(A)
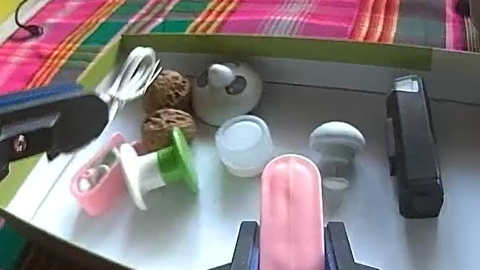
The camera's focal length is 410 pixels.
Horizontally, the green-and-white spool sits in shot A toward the left.
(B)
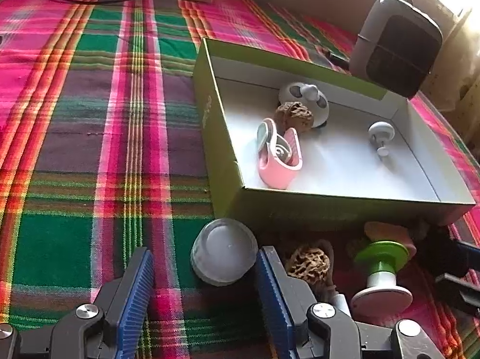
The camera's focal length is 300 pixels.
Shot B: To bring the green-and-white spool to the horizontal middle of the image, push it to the left.
